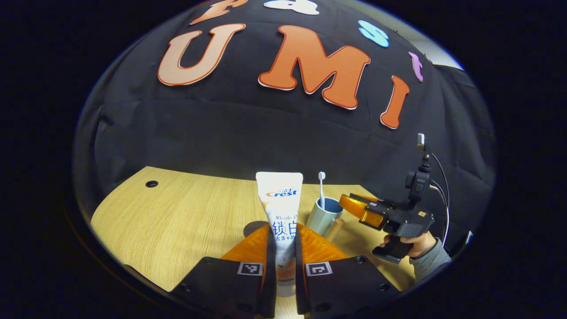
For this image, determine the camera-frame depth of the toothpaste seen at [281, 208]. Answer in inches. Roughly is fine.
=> 4 in from the camera.
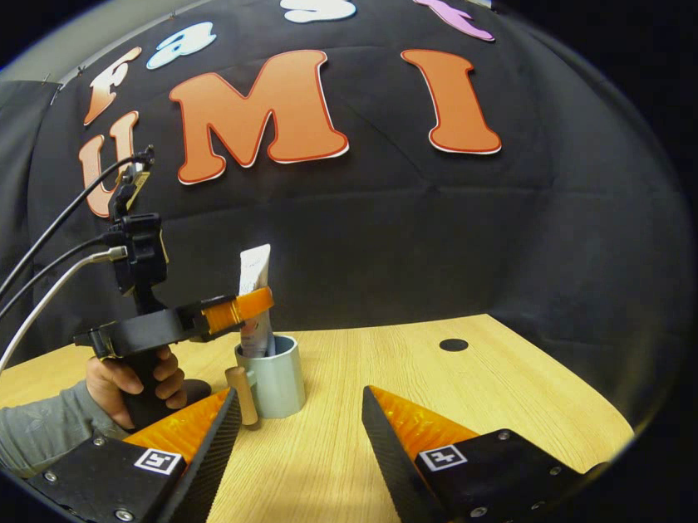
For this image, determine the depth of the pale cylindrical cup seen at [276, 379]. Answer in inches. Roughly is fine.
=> 10 in from the camera.
